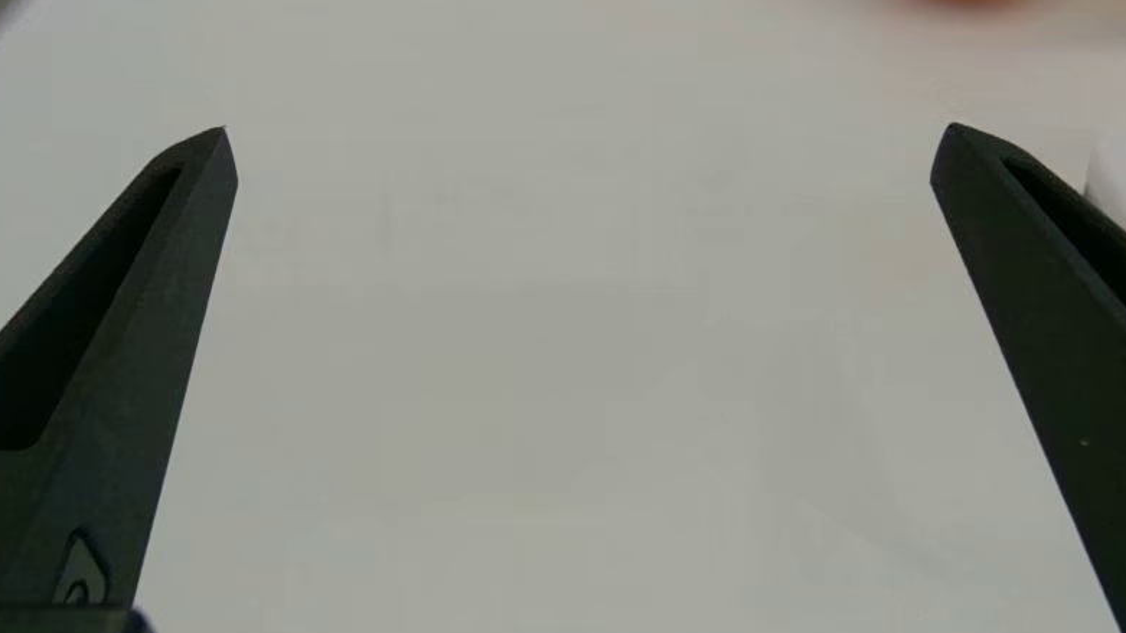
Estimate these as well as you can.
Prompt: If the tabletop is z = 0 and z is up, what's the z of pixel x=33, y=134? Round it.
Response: roughly 0in

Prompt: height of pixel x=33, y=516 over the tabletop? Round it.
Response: roughly 6in

